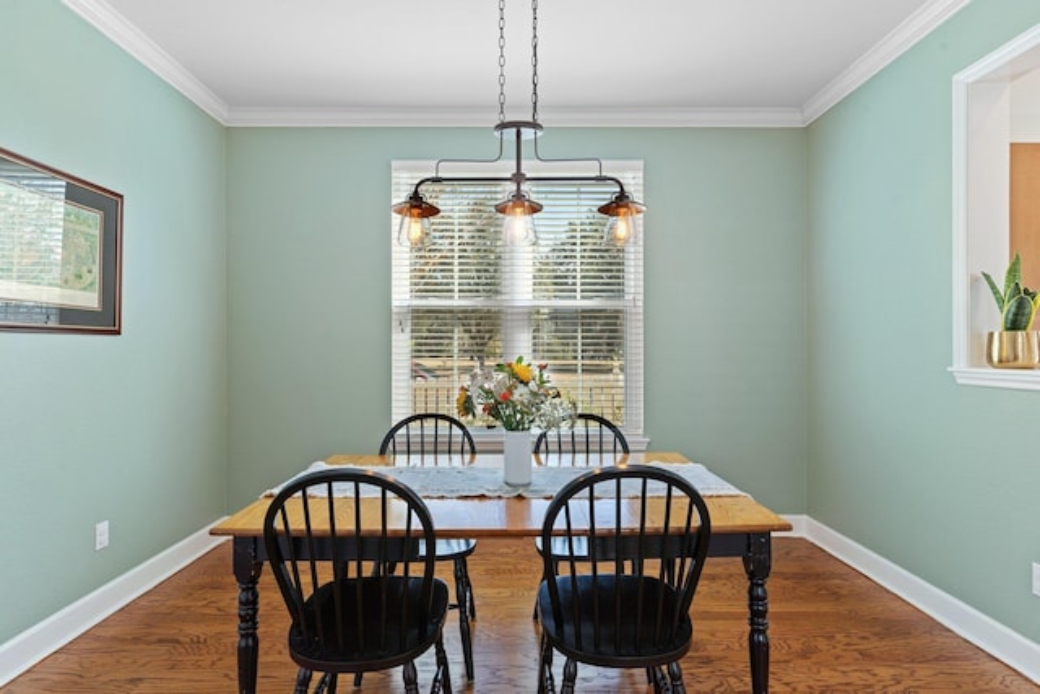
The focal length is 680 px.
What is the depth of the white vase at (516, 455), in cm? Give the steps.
Endpoints: (518, 430), (518, 487)
Physical size: about 20.0 cm
Apparent size = 487 - 430 = 57 px
Depth = focal length * physical size / apparent size = 680 * 20.0 / 57 = 238.6 cm
